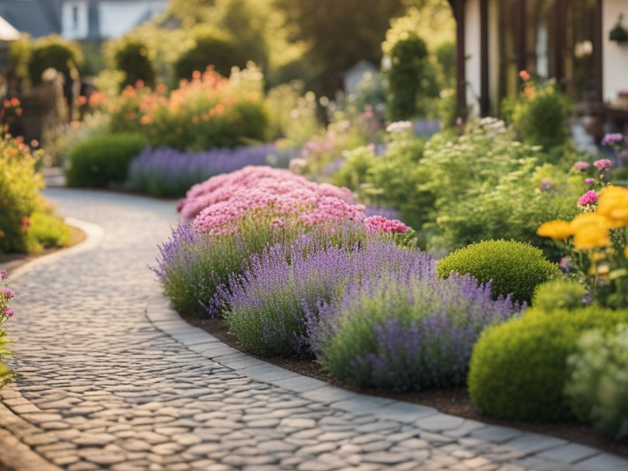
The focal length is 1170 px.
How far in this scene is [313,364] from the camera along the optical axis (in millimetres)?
7485

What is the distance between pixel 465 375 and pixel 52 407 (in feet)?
7.59

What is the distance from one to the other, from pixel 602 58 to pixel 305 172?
495 centimetres

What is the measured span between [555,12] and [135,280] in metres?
9.84

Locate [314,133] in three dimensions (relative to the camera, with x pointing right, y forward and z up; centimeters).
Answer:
(1, 2128, 185)

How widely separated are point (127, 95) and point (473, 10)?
7.01 meters

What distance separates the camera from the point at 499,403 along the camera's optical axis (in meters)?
5.94

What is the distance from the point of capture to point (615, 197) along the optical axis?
5910 millimetres

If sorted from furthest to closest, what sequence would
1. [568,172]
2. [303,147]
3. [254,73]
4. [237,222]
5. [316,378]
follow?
[254,73] > [303,147] > [568,172] > [237,222] > [316,378]

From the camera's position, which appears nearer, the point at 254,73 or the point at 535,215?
the point at 535,215

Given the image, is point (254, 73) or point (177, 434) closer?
point (177, 434)

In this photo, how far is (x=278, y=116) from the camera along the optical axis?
24839 millimetres

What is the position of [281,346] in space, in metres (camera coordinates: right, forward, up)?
(-0.21, 7.70, -0.72)

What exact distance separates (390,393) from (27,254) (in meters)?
7.36

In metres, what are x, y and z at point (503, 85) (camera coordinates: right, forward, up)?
(3.16, 19.39, 2.51)

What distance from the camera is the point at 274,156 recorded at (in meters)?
19.2

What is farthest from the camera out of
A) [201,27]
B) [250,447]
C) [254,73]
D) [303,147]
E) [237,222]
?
[201,27]

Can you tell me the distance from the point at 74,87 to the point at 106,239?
1881cm

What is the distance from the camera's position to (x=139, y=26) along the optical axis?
54.4 meters

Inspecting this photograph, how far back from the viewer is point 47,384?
7.13m

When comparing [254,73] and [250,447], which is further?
[254,73]

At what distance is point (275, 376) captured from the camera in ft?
23.7

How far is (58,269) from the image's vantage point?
1191 cm
